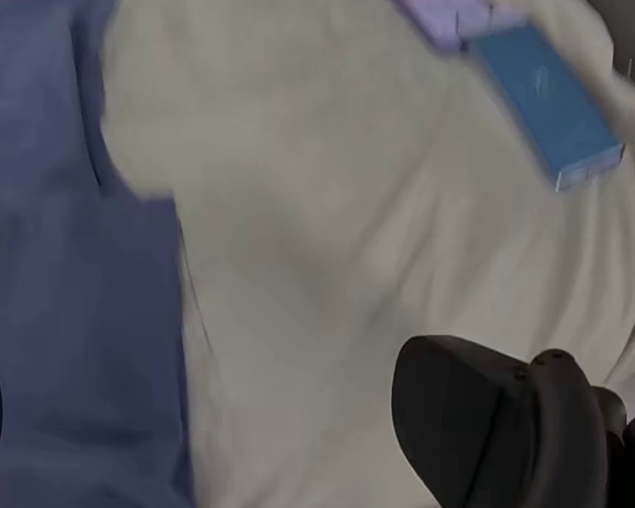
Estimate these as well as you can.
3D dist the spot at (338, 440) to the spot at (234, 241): 4.3 inches.
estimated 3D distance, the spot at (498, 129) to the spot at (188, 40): 9.1 inches.
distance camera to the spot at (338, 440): 7.2 inches.
